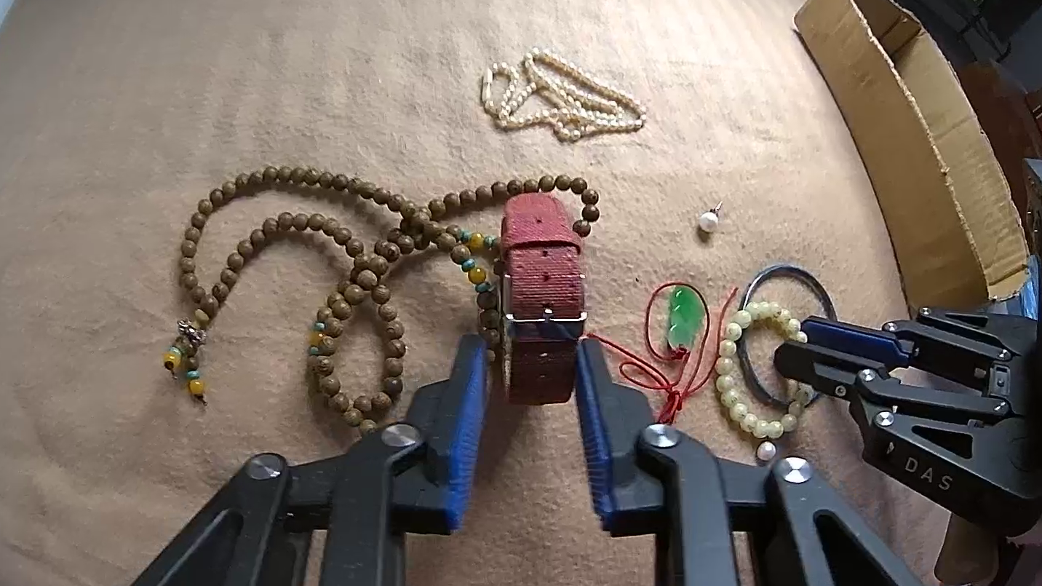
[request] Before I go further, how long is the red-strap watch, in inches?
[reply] My estimate is 2.4 inches.
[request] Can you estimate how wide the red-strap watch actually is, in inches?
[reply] That'd be about 0.8 inches.
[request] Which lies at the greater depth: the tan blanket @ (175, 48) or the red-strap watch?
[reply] It's the tan blanket.
